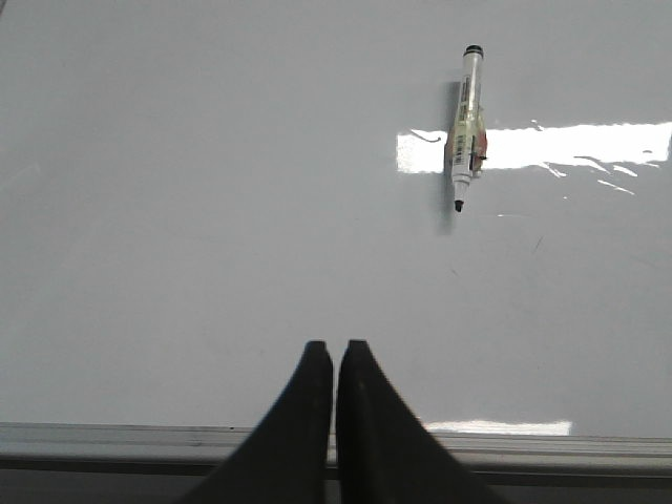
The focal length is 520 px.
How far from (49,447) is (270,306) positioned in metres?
0.155

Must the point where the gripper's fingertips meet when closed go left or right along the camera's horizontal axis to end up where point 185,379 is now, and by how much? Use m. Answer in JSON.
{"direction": "left", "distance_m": 0.096}

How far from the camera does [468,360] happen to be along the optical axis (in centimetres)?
33.5

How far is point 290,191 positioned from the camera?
1.262 ft

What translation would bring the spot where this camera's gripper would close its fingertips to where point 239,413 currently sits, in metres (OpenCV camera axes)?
(-0.060, 0.081, 0.208)

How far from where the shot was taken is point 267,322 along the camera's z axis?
1.136ft

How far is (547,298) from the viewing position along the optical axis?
351 millimetres

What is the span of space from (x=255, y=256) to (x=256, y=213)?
33 millimetres

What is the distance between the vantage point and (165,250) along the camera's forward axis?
367mm

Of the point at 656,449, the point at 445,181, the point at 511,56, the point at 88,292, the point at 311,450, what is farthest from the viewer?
the point at 511,56

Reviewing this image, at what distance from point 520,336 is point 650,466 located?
0.101 m

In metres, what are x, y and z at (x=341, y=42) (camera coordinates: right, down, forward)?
(0.004, -0.160, 0.440)

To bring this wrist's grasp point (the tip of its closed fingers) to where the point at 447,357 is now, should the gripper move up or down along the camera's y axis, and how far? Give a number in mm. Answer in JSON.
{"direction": "down", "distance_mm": 49}

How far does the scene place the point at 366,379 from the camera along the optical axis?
0.309 ft

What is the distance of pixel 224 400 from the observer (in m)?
0.328

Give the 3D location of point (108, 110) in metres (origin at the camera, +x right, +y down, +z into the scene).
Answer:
(-0.181, -0.095, 0.414)

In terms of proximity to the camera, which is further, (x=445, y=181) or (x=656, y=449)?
(x=445, y=181)

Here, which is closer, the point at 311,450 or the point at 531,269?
the point at 311,450

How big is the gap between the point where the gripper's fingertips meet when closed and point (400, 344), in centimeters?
23.1

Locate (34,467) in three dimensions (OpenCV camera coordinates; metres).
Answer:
(-0.184, 0.144, 0.317)

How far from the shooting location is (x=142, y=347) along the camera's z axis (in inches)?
13.40

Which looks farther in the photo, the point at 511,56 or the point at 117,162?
the point at 511,56

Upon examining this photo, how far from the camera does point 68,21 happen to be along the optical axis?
450 millimetres

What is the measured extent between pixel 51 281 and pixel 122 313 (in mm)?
56

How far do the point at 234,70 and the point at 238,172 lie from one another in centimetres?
9.7

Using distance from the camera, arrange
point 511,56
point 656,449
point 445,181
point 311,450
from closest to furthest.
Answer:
point 311,450
point 656,449
point 445,181
point 511,56
